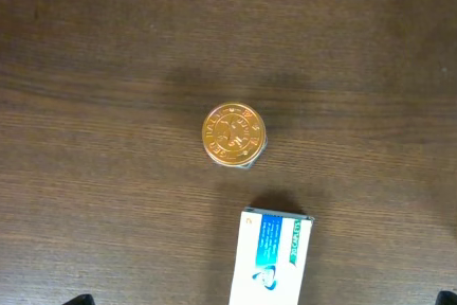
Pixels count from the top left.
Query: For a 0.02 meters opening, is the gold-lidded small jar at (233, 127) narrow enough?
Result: Nope.
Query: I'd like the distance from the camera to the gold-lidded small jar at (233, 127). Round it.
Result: Close to 8 inches.
